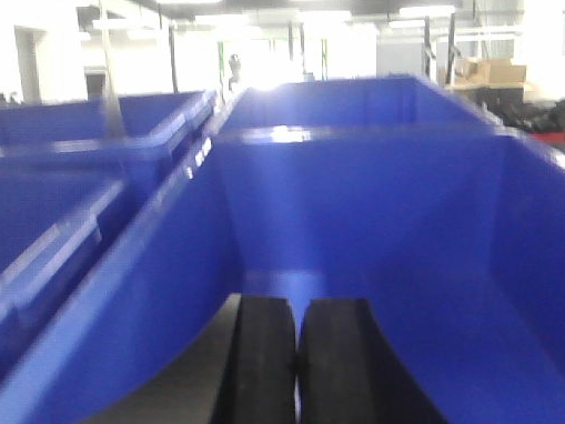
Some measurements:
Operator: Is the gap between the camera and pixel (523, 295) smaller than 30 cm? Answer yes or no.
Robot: no
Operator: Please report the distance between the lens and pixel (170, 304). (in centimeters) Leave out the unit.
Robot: 39.2
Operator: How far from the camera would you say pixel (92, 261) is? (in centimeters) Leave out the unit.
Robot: 39.2
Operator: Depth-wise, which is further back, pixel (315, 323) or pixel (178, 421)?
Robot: pixel (315, 323)
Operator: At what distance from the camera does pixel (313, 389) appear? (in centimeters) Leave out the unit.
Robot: 8.5
